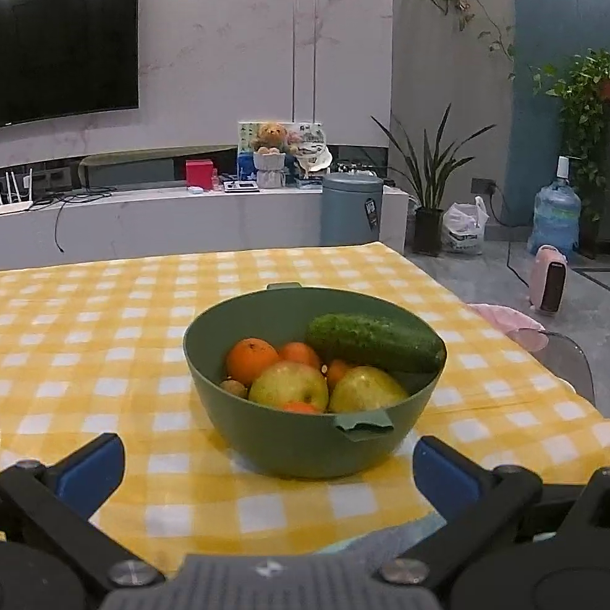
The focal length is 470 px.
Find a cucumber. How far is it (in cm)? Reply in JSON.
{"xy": [381, 343], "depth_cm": 33.5}
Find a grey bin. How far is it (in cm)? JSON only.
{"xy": [347, 196], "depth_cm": 173.9}
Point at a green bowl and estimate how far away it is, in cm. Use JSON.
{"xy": [282, 444], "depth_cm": 28.2}
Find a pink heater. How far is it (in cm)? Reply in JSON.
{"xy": [549, 268], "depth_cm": 146.6}
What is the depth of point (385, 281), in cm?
68.6
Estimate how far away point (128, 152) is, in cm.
197.7
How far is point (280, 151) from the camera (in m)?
2.016
